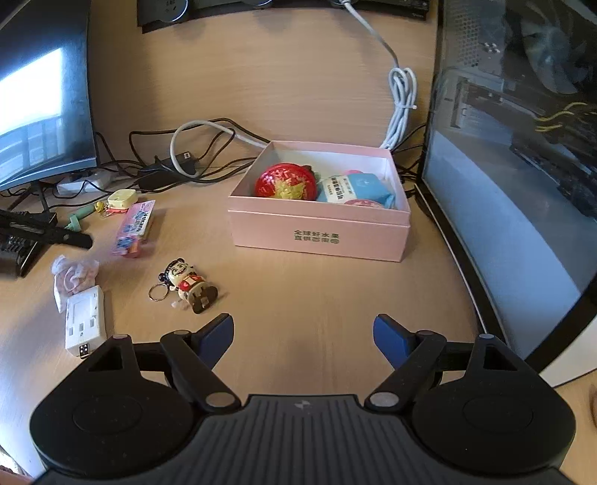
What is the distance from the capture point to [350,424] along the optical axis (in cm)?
4.8

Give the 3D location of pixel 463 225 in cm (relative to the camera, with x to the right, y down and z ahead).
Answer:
(18.1, -3.0, 27.1)

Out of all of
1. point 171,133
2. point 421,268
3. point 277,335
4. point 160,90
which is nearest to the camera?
point 277,335

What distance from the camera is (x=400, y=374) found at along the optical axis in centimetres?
6.3

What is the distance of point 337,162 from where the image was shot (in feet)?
1.389

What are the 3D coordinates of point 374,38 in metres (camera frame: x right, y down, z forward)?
(0.115, -0.330, 0.327)

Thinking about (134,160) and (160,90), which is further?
(134,160)

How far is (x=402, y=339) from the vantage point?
9.6 centimetres

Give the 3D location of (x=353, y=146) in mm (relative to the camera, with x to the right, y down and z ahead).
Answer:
(84, -164, 406)

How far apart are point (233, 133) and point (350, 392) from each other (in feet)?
1.360

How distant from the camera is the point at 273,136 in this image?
0.454 metres

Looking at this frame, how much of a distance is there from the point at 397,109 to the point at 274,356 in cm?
38.8

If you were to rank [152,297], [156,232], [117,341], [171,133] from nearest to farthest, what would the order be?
[117,341], [152,297], [156,232], [171,133]

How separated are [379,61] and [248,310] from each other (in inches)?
15.99

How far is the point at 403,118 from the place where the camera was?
0.379 m

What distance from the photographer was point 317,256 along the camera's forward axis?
311 mm

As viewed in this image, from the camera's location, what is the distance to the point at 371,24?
0.311 metres

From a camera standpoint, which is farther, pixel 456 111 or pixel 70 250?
pixel 70 250

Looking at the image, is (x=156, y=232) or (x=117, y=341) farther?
(x=156, y=232)

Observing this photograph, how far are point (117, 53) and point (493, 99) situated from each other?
0.593m

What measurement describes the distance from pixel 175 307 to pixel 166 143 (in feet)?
1.194

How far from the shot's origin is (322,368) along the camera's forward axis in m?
0.210

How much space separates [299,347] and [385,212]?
151 mm
